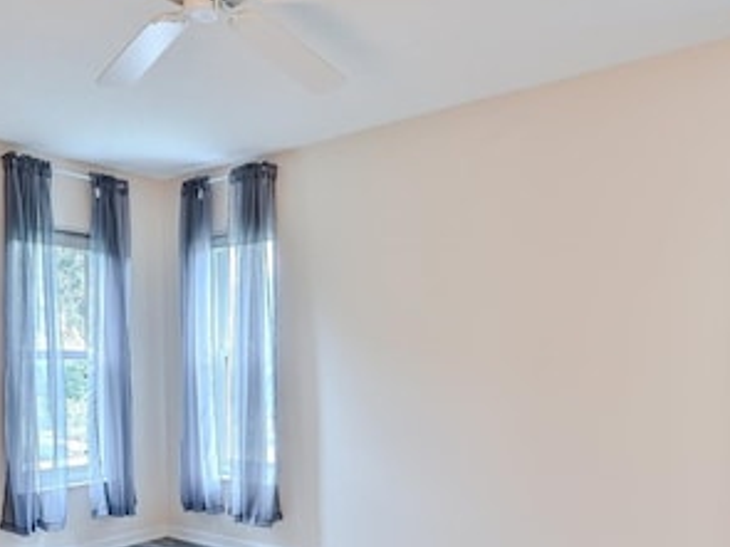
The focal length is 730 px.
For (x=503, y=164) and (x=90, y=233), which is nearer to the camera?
(x=503, y=164)

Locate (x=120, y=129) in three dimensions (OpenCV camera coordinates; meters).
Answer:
(-1.39, -0.79, 4.20)

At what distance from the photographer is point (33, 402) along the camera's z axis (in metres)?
4.24

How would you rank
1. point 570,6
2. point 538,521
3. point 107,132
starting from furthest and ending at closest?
point 107,132, point 538,521, point 570,6

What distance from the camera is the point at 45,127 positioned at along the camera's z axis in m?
4.15

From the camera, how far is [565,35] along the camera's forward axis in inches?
125

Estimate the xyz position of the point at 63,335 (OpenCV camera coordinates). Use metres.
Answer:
(-1.93, 0.41, 4.55)

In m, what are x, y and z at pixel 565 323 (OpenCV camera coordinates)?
(0.96, 0.26, 3.54)

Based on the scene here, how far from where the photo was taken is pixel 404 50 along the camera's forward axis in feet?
10.8

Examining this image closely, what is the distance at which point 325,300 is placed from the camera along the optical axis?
4.45m

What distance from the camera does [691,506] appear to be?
3098mm

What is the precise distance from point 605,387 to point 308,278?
1936mm

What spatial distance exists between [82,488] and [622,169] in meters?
3.74

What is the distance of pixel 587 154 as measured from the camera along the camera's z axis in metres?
3.56

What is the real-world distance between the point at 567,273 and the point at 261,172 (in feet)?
6.85

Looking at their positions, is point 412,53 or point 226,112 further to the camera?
point 226,112

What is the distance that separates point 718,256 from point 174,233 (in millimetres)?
3617

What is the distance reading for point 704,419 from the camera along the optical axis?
3.12 m

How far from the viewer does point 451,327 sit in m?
3.91

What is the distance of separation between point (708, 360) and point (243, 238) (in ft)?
9.20

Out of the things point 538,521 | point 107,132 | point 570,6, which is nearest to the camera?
point 570,6

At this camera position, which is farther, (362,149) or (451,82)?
(362,149)

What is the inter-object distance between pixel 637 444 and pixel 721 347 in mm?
554
